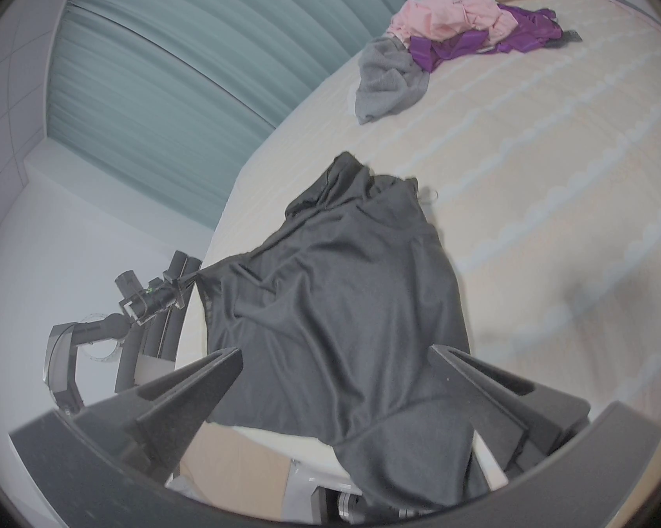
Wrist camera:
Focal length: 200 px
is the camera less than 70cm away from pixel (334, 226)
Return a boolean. True
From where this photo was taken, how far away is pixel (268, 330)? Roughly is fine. Approximately 31cm.
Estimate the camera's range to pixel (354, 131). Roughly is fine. Approximately 38cm.
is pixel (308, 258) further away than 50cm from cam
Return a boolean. False
